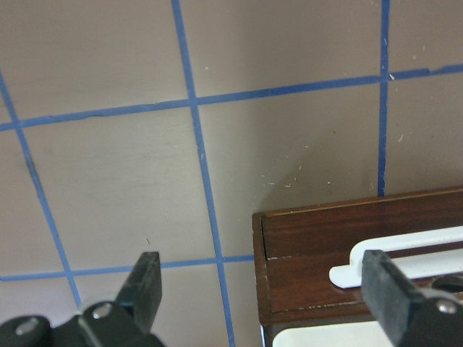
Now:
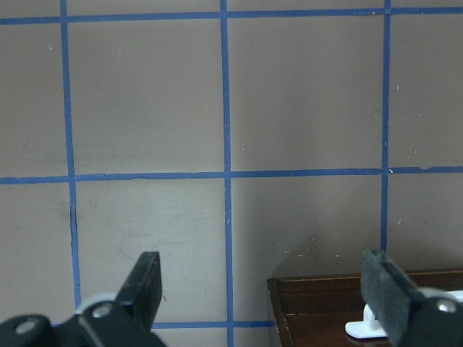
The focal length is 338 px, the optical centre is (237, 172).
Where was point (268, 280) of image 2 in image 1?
[253, 216]
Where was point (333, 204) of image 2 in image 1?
[322, 125]
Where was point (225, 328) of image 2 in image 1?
[214, 264]
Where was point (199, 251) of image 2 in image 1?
[174, 191]
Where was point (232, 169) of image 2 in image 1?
[198, 95]
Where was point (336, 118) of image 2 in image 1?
[321, 15]
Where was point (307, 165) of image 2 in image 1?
[288, 80]
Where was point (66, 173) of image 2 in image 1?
[8, 120]
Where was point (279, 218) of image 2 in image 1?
[259, 147]
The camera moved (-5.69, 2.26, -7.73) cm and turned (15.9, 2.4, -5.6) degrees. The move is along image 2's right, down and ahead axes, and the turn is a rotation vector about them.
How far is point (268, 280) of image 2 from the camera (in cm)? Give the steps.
Match in image 1: (253, 216)
Lens distortion: small
With the camera's turn undone = (253, 216) rotated by (-15.9, -2.4, 5.6) degrees = (230, 318)
Shift in x = 230 - 268 = -38 px
Pixels from centre = 230 - 237 = -7 px
Depth = (focal length * move right - pixels from centre * move ahead) / shift = (338 * (-5.69) - (-7) * (-7.73)) / (-38) = (-1923.22 - 54.11) / (-38) = -1977.33 / (-38) = 52.0 cm
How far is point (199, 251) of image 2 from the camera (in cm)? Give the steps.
Match in image 1: (174, 191)
Lens distortion: small
With the camera's turn undone = (174, 191) rotated by (-15.9, -2.4, 5.6) degrees = (149, 282)
Shift in x = 149 - 199 = -50 px
Pixels from centre = 149 - 237 = -88 px
Depth = (focal length * move right - pixels from centre * move ahead) / shift = (338 * (-5.69) - (-88) * (-7.73)) / (-50) = (-1923.22 - 680.24) / (-50) = -2603.46 / (-50) = 52.1 cm
